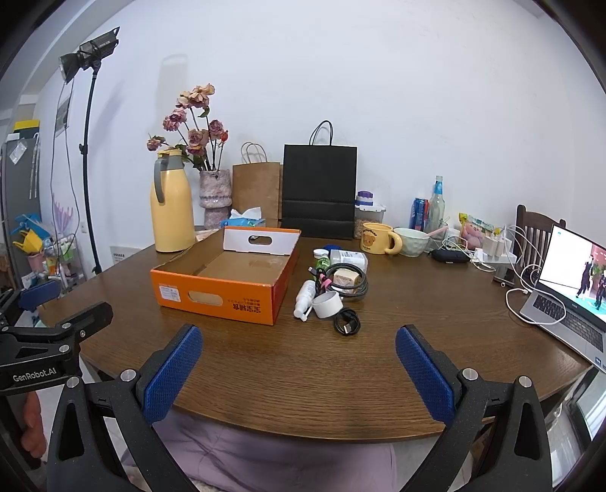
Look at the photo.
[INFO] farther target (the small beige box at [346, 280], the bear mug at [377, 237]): bear mug
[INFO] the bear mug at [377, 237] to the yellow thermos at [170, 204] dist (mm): 603
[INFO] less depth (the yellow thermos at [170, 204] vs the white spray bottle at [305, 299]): white spray bottle
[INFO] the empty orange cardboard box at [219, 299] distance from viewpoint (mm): 334
